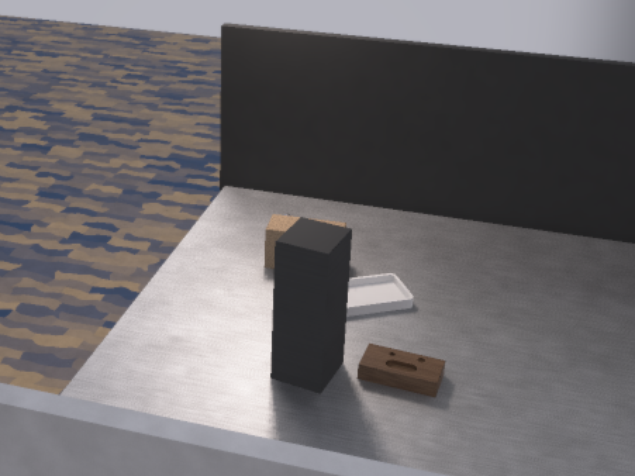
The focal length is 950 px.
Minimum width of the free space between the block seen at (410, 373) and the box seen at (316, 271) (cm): 2.5
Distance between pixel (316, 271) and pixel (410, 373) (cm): 19.0
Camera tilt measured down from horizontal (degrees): 27
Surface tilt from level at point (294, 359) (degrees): 90
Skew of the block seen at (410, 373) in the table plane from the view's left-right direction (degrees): 18
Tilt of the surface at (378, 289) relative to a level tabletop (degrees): 2
